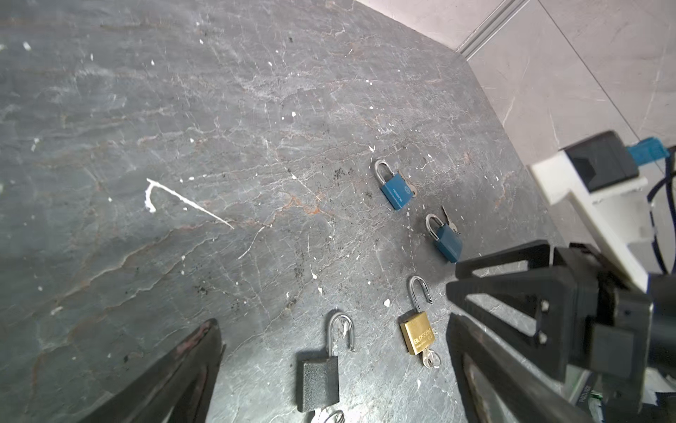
Prompt: I need the 3D location of the shackle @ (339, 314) in the camera's coordinate frame (x right, y down, z forward). What is it in inches?
Response: 0.1, 3.7, 8.1

